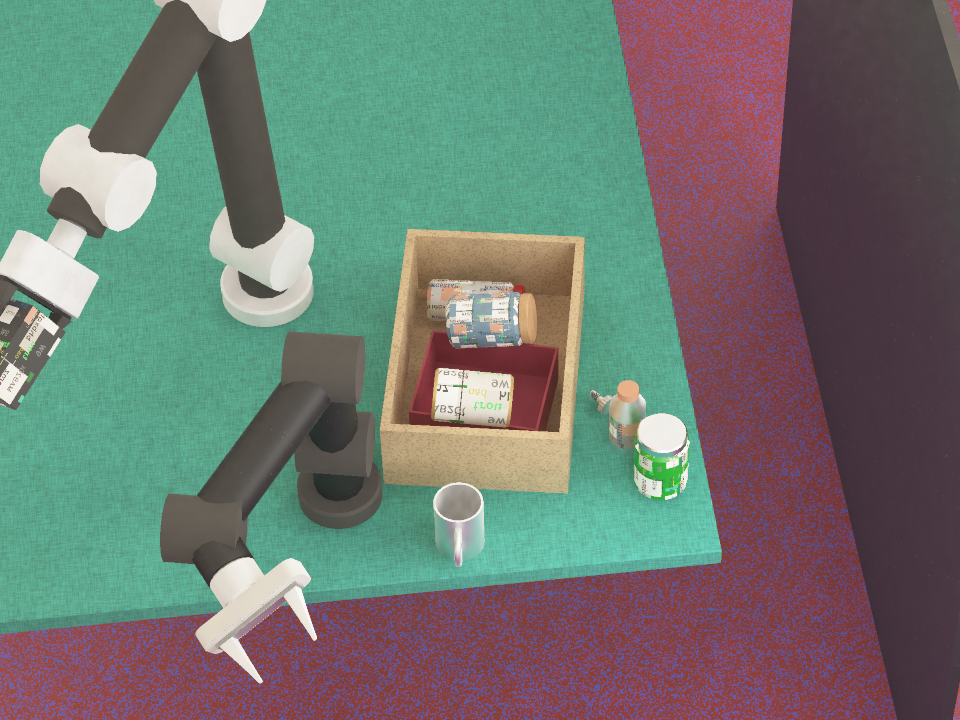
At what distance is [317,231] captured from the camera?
14.188ft

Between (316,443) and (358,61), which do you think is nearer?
(316,443)

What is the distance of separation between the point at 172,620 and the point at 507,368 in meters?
0.98

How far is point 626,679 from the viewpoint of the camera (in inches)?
185.06

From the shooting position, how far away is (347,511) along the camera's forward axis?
393.2 cm

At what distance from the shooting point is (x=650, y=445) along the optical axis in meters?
3.90

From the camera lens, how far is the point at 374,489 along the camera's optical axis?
395.6cm

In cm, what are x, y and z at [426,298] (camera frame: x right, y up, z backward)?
(-8.0, 9.2, -422.7)

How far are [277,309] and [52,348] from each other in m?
0.54

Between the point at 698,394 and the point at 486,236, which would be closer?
the point at 486,236

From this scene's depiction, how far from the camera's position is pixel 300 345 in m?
3.71

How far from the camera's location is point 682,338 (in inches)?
203.89

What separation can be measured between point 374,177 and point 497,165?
0.19 metres

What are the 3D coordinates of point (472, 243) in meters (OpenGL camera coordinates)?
(-0.011, 0.170, -4.153)

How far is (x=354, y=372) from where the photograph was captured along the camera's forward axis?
12.114ft

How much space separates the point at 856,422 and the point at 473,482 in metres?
1.00

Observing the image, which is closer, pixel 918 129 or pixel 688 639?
pixel 918 129
